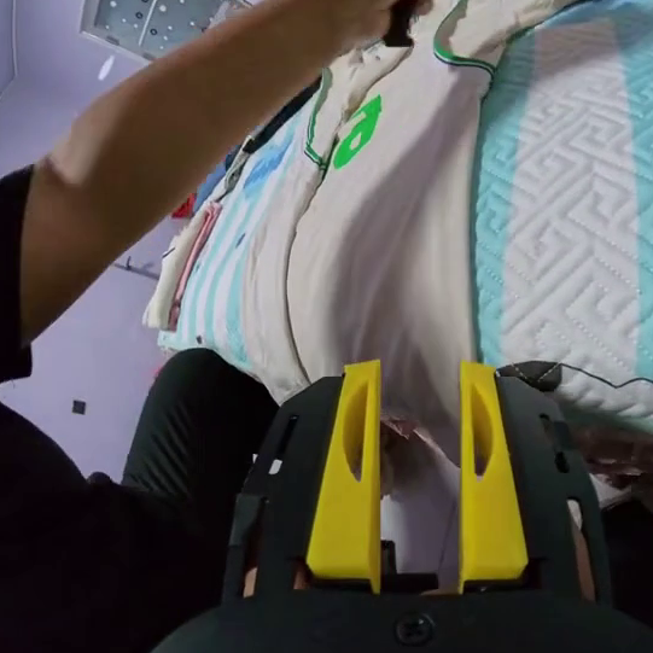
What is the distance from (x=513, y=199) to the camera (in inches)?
7.20

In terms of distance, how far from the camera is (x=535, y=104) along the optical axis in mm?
192

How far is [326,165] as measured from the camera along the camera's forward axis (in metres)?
0.454

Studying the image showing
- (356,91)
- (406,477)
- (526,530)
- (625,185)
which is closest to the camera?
(526,530)

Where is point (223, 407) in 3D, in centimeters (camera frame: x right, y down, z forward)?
(-17.7, 13.0, 56.5)

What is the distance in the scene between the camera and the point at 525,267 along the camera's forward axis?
0.168 m

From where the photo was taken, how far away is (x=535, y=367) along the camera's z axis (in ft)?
0.526

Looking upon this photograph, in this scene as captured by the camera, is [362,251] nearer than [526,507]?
No

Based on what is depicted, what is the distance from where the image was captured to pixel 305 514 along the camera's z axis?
0.067 meters

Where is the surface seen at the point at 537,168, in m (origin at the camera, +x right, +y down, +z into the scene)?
(0.124, -0.104, 0.174)

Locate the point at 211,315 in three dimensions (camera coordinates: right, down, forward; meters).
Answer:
(-0.221, -0.024, 0.655)

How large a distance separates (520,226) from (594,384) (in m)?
0.101

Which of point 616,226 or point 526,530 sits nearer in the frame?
point 526,530

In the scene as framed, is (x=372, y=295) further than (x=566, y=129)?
Yes

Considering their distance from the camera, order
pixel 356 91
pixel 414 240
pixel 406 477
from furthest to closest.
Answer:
pixel 406 477
pixel 356 91
pixel 414 240

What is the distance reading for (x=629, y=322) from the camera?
116 mm

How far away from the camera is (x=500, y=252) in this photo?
184 mm

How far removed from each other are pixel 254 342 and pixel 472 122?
38.6 centimetres

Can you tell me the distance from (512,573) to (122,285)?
9.840 feet

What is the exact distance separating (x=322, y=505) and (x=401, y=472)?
957 millimetres

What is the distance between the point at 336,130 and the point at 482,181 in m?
0.329

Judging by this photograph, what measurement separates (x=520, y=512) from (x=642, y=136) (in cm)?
21.2

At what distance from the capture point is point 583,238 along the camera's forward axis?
14.2 centimetres
